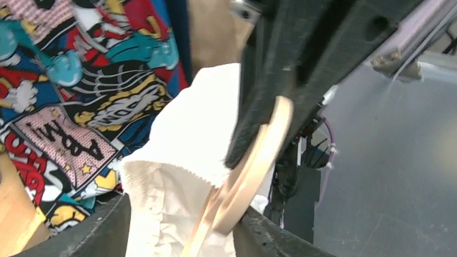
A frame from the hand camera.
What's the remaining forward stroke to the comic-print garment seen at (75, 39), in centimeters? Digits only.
24.5
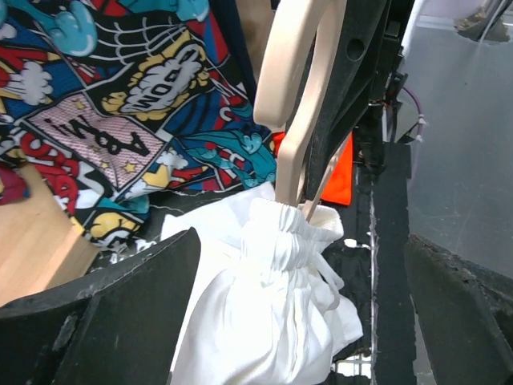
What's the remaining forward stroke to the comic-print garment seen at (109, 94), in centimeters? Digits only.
26.4
